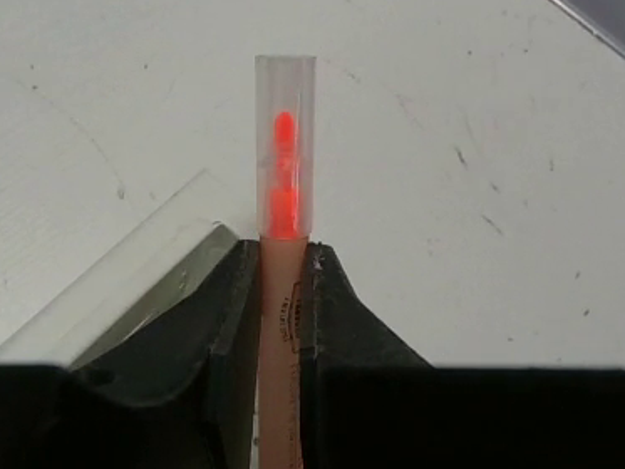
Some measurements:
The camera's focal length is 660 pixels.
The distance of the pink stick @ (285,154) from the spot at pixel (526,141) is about 31cm.
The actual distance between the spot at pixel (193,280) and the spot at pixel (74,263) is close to 13cm.
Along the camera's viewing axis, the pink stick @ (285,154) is 13cm out.
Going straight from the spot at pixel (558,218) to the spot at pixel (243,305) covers 32cm.
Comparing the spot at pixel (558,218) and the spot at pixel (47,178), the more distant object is the spot at pixel (558,218).
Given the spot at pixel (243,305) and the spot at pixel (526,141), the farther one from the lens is the spot at pixel (526,141).
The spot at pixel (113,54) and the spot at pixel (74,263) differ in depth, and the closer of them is the spot at pixel (74,263).
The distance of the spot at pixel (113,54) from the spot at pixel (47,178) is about 8cm.
